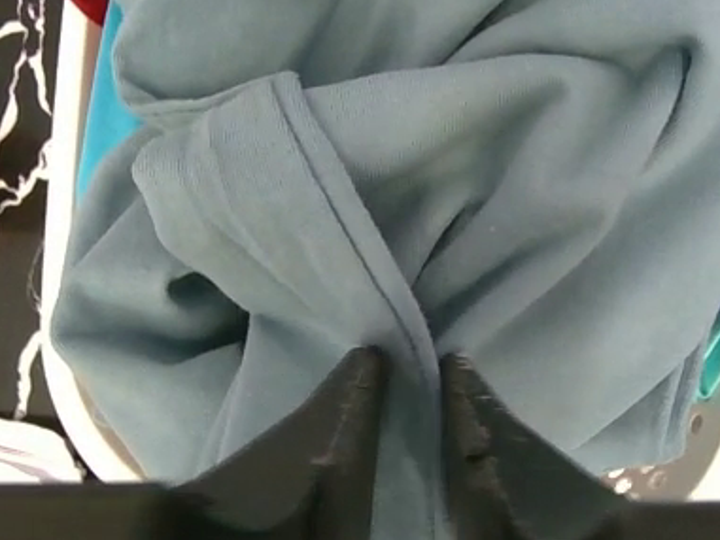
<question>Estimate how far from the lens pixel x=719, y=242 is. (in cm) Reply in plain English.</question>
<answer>Looks like 14.3 centimetres.</answer>
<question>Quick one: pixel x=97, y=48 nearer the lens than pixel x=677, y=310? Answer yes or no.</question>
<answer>no</answer>
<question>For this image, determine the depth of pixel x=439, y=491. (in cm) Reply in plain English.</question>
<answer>13.6 centimetres from the camera.</answer>
